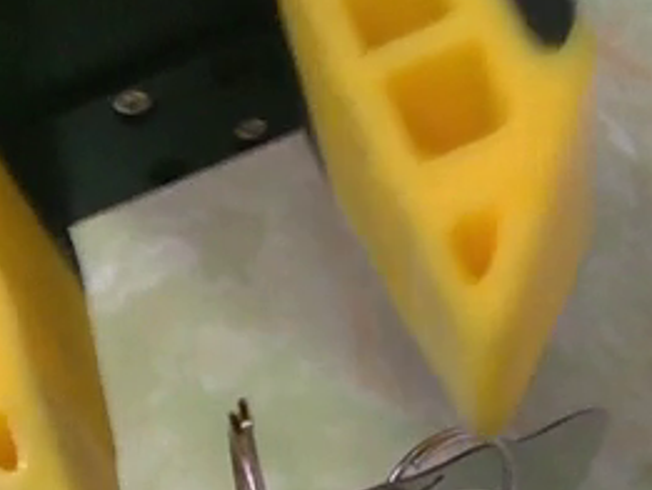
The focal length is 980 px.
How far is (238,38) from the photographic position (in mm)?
146

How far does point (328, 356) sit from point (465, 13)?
272mm

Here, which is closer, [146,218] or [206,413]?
[206,413]

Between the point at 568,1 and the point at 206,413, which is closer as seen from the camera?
the point at 568,1

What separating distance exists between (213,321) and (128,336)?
1.27 inches

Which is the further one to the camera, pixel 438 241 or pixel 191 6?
pixel 191 6

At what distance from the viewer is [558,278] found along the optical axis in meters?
0.099

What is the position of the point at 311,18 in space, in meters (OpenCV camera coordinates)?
(-0.002, -0.023, 0.099)

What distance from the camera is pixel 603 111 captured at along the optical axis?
43.5 centimetres

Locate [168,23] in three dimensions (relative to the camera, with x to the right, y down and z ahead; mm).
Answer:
(-23, -32, 140)

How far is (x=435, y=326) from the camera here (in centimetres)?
9.8

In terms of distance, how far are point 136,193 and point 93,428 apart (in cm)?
5.9

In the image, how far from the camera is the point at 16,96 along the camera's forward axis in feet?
0.457

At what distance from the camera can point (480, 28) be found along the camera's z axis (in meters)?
0.097

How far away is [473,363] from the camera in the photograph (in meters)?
0.090

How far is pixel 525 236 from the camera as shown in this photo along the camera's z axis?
9.1cm

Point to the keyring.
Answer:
[241,478]
